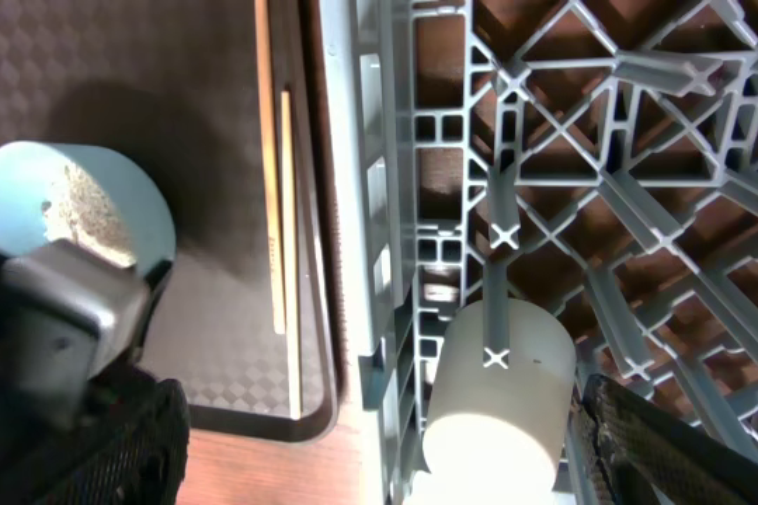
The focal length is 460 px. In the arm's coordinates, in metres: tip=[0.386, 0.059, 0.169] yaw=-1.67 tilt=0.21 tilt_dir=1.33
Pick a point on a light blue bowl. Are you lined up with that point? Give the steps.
Light blue bowl: at (24, 166)
Spot straight below the gripper: (441, 192)
Offset right in the image ≈ -0.251 m
Offset up in the image ≈ 0.007 m
Image right, in the arm's axes = (cos(yaw), sin(yaw)) = (cos(-1.67), sin(-1.67)) = (-0.099, -0.995)
Image up, in the arm's axes = (-sin(yaw), cos(yaw)) = (0.995, -0.099)
Move = offset right × image right + offset up × image up = -0.251 × (-0.099, -0.995) + 0.007 × (0.995, -0.099) = (0.032, 0.249) m
New position = tip + move = (0.386, 0.059) + (0.032, 0.249) = (0.418, 0.308) m
Distance to move = √(0.032² + 0.249²) = 0.251 m
Lined up (within 0.02 m)? 0.251 ≥ 0.02, so no
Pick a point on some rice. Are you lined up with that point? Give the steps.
Rice: at (80, 215)
Spot straight below the gripper: (441, 192)
Offset right in the image ≈ -0.232 m
Offset up in the image ≈ -0.026 m
Image right, in the arm's axes = (cos(yaw), sin(yaw)) = (cos(-1.67), sin(-1.67)) = (-0.099, -0.995)
Image up, in the arm's axes = (-sin(yaw), cos(yaw)) = (0.995, -0.099)
Move = offset right × image right + offset up × image up = -0.232 × (-0.099, -0.995) + (-0.026) × (0.995, -0.099) = (-0.003, 0.233) m
New position = tip + move = (0.386, 0.059) + (-0.003, 0.233) = (0.383, 0.292) m
Distance to move = √((-0.003)² + 0.233²) = 0.233 m
Lined up (within 0.02 m)? 0.233 ≥ 0.02, so no
